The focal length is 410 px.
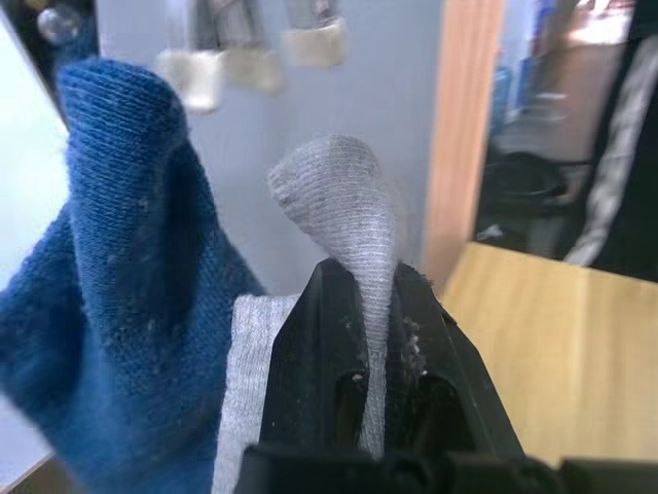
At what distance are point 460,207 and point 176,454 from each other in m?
0.431

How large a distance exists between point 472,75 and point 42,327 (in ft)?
1.355

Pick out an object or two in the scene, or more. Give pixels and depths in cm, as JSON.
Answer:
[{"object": "grey sock", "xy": [338, 197], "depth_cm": 8.2}]

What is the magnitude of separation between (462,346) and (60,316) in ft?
0.279

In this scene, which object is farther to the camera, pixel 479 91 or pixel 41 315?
pixel 479 91

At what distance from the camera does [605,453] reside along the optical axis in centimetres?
24.7

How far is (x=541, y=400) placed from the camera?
284 mm

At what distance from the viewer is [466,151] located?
437 mm

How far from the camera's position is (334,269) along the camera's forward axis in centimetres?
8.0

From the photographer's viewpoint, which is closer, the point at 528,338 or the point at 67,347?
the point at 67,347

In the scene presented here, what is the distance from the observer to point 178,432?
9.5 centimetres

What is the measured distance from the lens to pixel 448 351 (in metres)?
0.065

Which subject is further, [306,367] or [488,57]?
[488,57]

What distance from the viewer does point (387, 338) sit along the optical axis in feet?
0.242

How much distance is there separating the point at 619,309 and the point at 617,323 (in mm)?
20

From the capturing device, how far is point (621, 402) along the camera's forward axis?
272 mm

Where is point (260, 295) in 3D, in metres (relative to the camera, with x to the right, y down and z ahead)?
(-0.017, 0.013, 0.103)

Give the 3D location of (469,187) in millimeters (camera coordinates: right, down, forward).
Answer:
(162, -66, 460)
